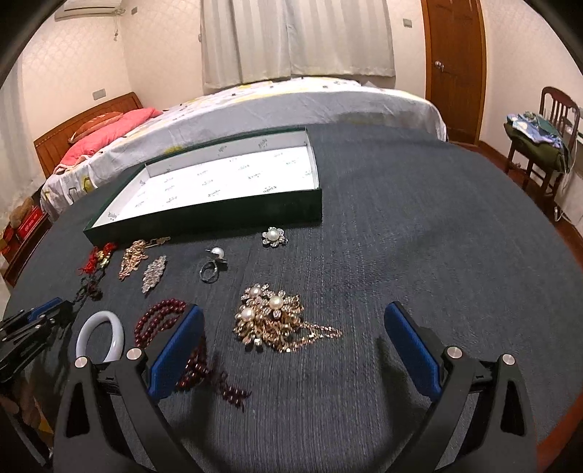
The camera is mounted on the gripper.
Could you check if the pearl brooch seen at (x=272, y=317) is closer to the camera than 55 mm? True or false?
False.
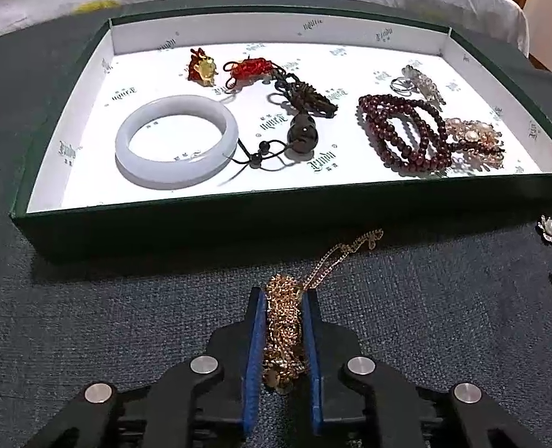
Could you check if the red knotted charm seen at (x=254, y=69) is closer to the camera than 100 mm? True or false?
False.
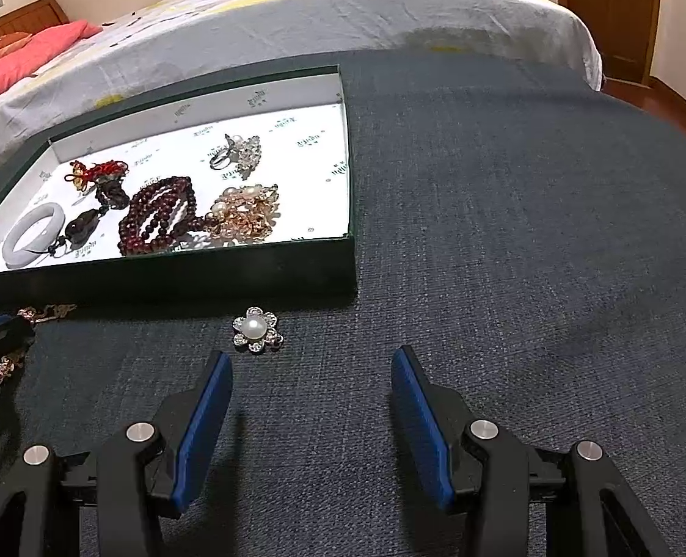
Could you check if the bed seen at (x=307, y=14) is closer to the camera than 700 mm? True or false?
True.
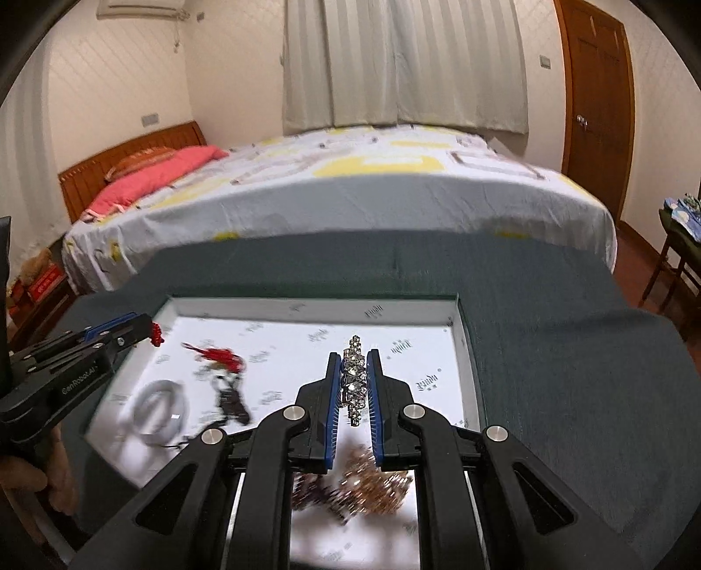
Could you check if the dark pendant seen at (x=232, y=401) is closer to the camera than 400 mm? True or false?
True.
